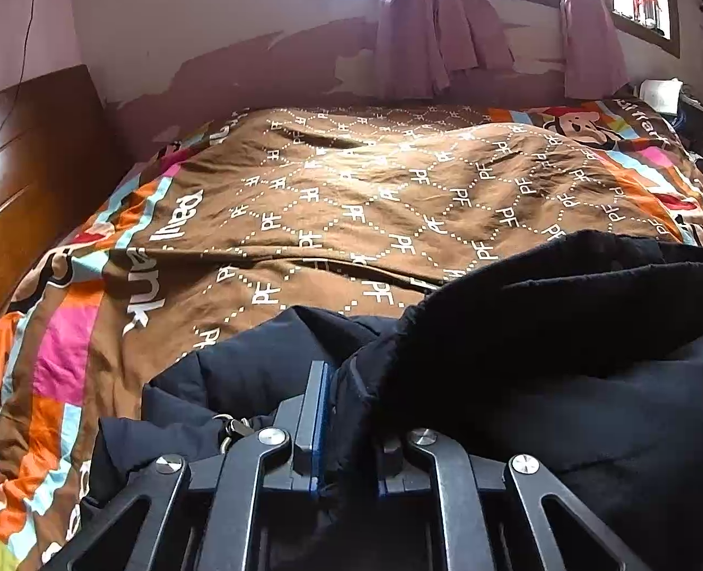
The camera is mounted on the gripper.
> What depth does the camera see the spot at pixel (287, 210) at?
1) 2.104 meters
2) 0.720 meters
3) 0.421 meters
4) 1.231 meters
3
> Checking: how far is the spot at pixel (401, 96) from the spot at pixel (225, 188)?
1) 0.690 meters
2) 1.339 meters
1
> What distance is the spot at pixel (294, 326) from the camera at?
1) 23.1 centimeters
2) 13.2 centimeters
1
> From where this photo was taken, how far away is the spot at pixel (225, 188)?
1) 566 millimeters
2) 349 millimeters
1
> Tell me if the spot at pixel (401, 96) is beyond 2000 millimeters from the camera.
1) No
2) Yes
1
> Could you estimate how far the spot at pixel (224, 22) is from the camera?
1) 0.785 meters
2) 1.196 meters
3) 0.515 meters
1
